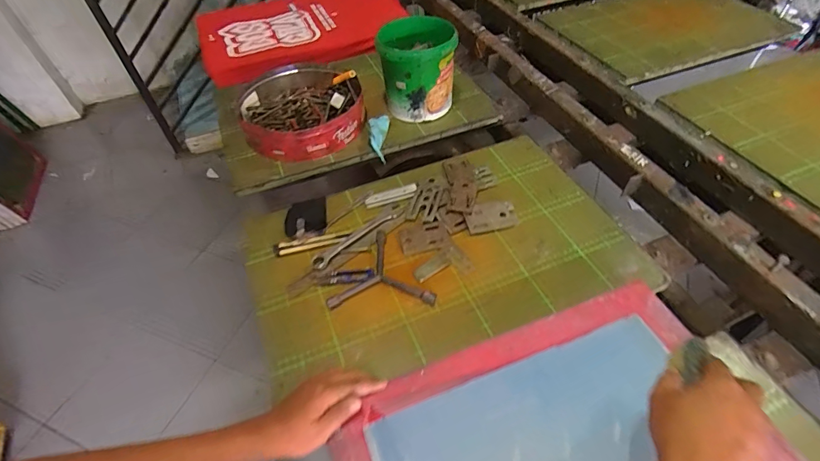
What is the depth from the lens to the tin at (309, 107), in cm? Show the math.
Opposite edges: (237, 110), (365, 109)
Physical size across the view ≈ 28.1 cm
Size in the image = √((365 − 237)² + (110 − 109)²) = 128 px
Focal length ≈ 410 px
Depth = focal length × physical size / size in the image = 410 × 28.1 / 128 = 90.0 cm
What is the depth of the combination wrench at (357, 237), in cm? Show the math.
Opposite edges: (312, 267), (401, 209)
Physical size across the view ≈ 18.1 cm
Size in the image = √((401 − 312)² + (267 − 209)²) = 106 px
Depth = focal length × physical size / size in the image = 410 × 18.1 / 106 = 70.0 cm
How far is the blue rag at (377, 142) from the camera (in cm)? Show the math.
Opposite edges: (383, 114), (383, 163)
Physical size across the view ≈ 10.4 cm
Size in the image = 163 − 114 = 49 px
Depth = focal length × physical size / size in the image = 410 × 10.4 / 49 = 87.0 cm
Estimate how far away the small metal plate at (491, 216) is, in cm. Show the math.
Opposite edges: (465, 221), (514, 211)
Physical size across the view ≈ 8.7 cm
Size in the image = √((514 − 465)² + (221 − 211)²) = 50 px
Depth = focal length × physical size / size in the image = 410 × 8.7 / 50 = 71.3 cm
